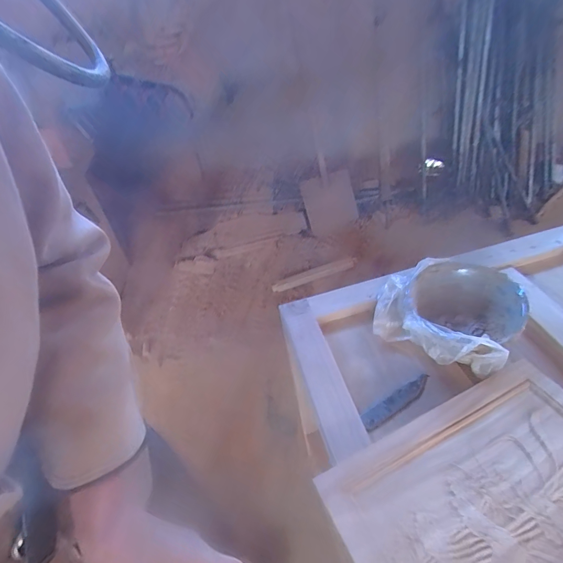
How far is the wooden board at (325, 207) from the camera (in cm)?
192.7
